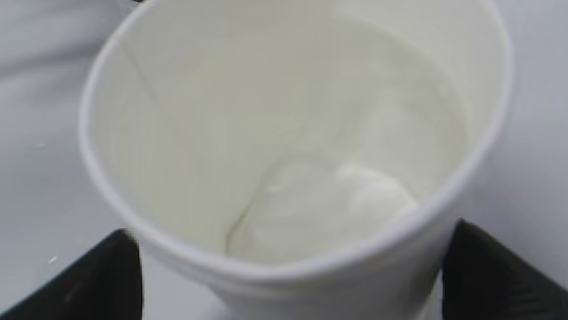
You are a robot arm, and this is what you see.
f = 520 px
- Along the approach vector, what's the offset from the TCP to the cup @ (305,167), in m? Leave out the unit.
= 0.044
